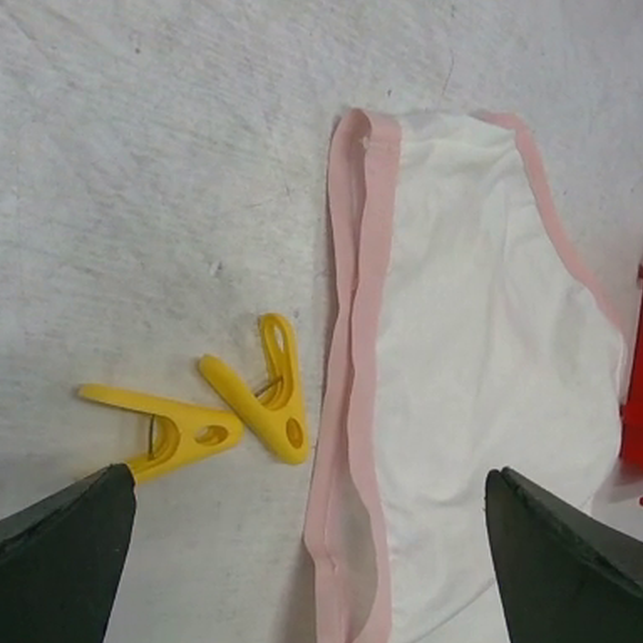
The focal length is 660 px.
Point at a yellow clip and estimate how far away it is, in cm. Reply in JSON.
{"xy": [195, 431], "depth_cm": 21.9}
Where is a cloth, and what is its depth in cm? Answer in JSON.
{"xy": [478, 359], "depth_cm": 32.4}
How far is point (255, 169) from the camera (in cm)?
23.3
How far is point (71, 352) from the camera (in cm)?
20.3
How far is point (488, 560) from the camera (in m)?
0.310
